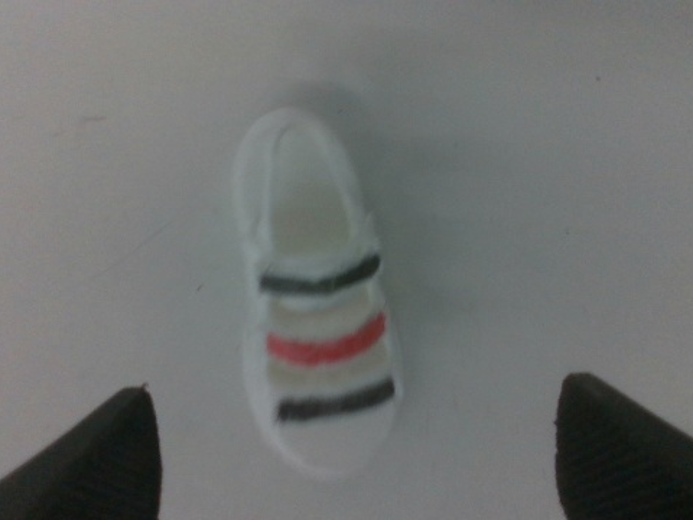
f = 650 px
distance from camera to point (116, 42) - 24.7 centimetres
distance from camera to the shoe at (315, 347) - 23.9 centimetres
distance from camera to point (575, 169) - 26.7 centimetres
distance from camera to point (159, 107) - 24.8 centimetres
